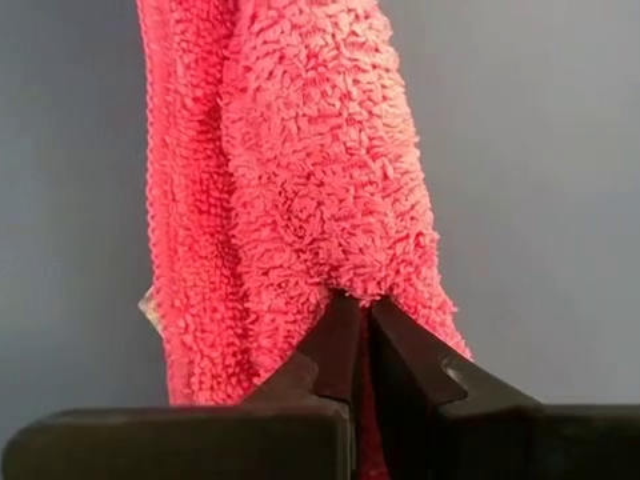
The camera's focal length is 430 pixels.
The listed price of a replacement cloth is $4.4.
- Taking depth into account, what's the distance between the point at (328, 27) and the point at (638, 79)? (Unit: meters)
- 0.200 meters
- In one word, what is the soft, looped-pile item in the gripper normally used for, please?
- Drying
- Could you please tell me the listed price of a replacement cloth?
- $4.4
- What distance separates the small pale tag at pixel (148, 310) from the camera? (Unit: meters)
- 0.112 meters
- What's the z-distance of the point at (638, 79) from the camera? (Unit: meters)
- 0.219 meters
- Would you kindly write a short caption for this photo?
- A robot gripper's dark jaws pinch a pinkish-red towel above a plain grey surface.
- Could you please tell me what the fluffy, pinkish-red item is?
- It is a folded terry-style towel or cloth.
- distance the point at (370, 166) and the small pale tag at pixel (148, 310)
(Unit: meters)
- 0.068 meters
